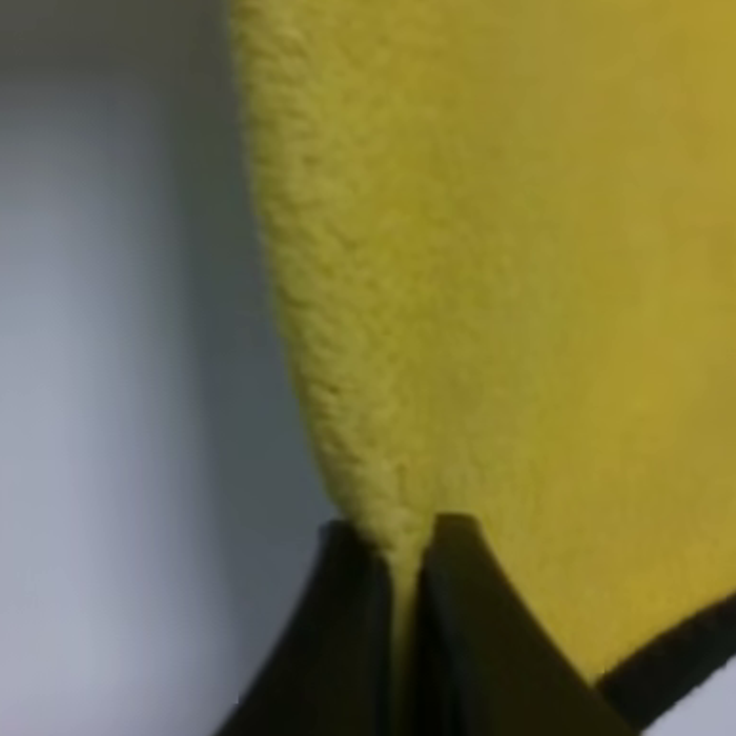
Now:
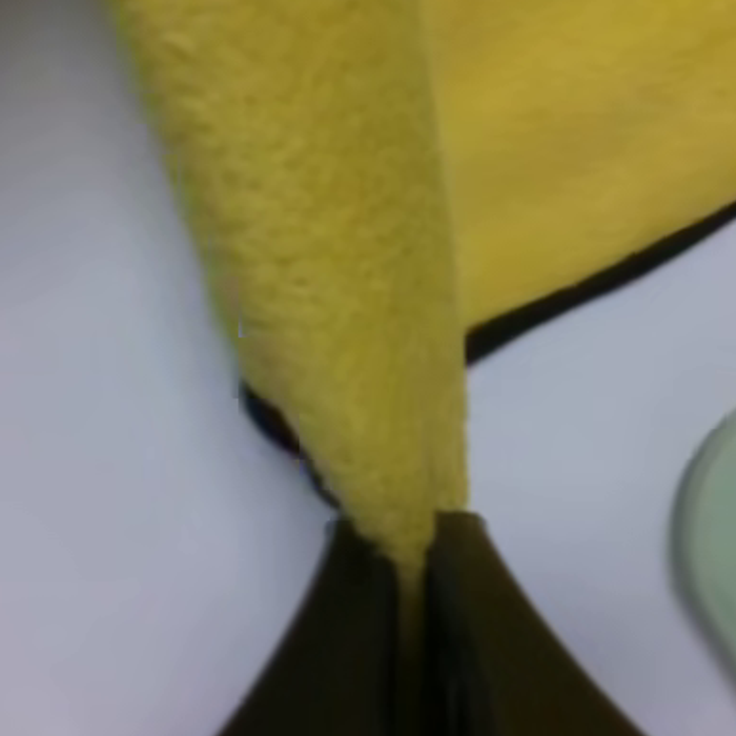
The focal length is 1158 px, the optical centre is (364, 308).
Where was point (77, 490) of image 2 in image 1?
[163, 622]
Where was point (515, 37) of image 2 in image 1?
[721, 355]
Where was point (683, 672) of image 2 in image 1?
out of view
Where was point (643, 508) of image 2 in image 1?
out of view
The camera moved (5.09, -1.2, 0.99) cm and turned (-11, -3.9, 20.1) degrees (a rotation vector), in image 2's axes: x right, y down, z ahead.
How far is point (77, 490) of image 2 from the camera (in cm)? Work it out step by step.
In image 1: (163, 622)
Lens distortion: small
Without the rotation = (163, 622) rotated by (11, 3.9, -20.1) degrees = (325, 429)
Disparity in x = 325 - 77 = 248 px
Pixels from centre = 325 - 364 = -39 px
Depth = (focal length * move right - pixels from centre * move ahead) / disparity = (1158 * 5.09 - (-39) * 0.99) / 248 = (5894.22 - (-38.61)) / 248 = 5932.83 / 248 = 23.9 cm
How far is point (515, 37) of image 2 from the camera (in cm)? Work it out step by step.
In image 1: (721, 355)
Lens distortion: small
Without the rotation = (721, 355) rotated by (11, 3.9, -20.1) degrees = (771, -12)
Disparity in x = 771 - 515 = 256 px
Pixels from centre = 771 - 364 = 407 px
Depth = (focal length * move right - pixels from centre * move ahead) / disparity = (1158 * 5.09 - 407 * 0.99) / 256 = (5894.22 - 402.93) / 256 = 5491.29 / 256 = 21.5 cm
